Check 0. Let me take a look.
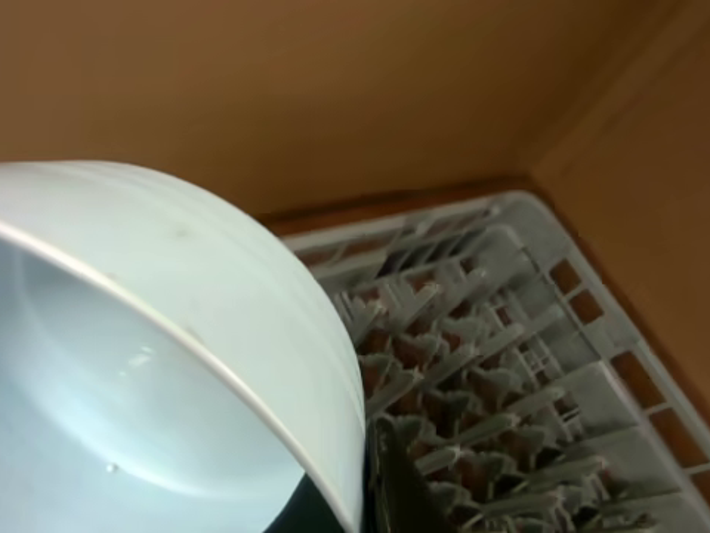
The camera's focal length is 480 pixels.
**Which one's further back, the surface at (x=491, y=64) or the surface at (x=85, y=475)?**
the surface at (x=491, y=64)

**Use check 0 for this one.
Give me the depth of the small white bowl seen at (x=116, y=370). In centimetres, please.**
13.6 centimetres

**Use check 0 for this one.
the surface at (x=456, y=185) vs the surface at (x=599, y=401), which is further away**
the surface at (x=456, y=185)

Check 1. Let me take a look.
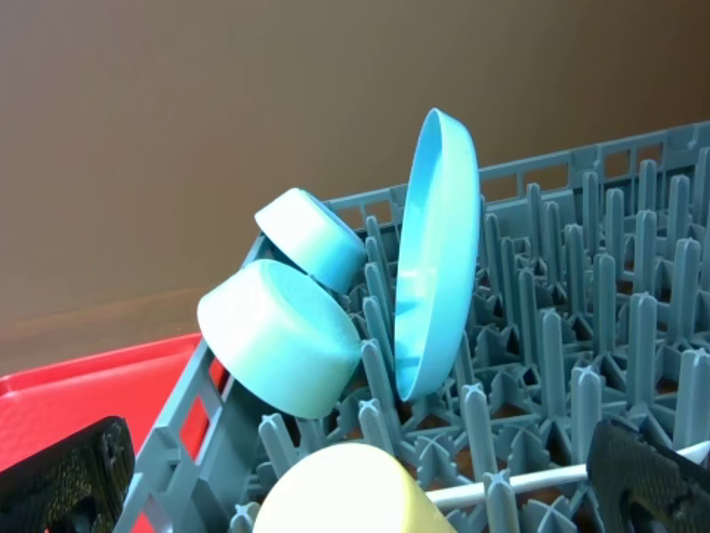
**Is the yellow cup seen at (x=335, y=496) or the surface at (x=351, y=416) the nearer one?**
the yellow cup seen at (x=335, y=496)

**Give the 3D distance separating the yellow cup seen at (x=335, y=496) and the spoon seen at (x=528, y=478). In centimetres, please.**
12.7 centimetres

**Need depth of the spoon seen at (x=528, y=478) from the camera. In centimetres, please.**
24.0 centimetres

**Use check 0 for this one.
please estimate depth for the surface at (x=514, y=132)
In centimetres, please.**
54.5 centimetres

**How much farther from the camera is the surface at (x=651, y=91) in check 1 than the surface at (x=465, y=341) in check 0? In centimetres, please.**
12.0 centimetres

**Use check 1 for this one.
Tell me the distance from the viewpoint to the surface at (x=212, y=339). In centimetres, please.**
28.8 centimetres

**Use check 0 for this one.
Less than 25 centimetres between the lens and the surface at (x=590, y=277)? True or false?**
false

